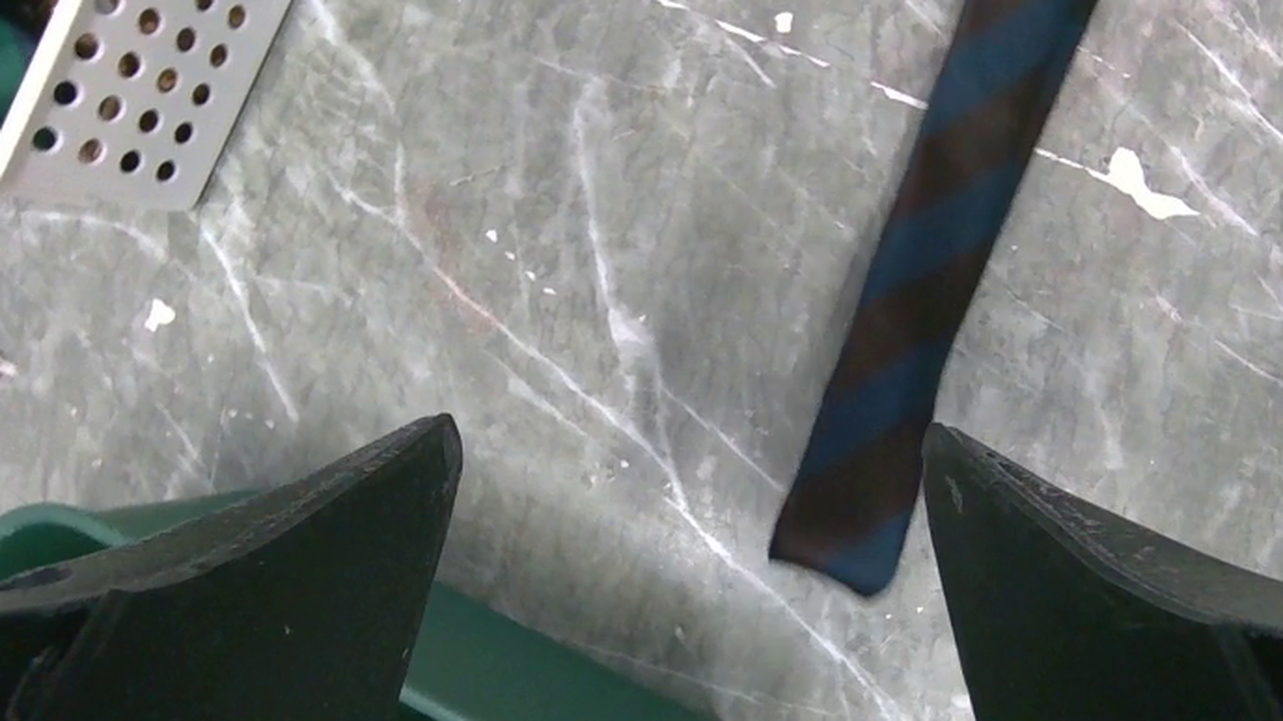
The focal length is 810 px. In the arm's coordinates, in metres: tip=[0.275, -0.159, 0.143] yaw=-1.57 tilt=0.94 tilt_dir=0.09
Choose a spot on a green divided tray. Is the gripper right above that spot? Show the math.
Green divided tray: pixel (523, 716)
Going straight down, the gripper lands at: (755, 414)
Gap right in the image ≈ -0.057 m
Gap up in the image ≈ -0.082 m
Image right, in the arm's axes = (cos(yaw), sin(yaw)) = (cos(-1.57), sin(-1.57)) = (0.001, -1.000)
Image up, in the arm's axes = (-sin(yaw), cos(yaw)) = (1.000, 0.001)
Move = gap right × image right + gap up × image up = -0.057 × (0.001, -1.000) + (-0.082) × (1.000, 0.001) = (-0.082, 0.057) m
Goal = tip + move = (0.275, -0.159) + (-0.082, 0.057) = (0.193, -0.102) m
Distance to move = √((-0.082)² + 0.057²) = 0.100 m
Lined up (within 0.02 m)? 0.100 ≥ 0.02, so no
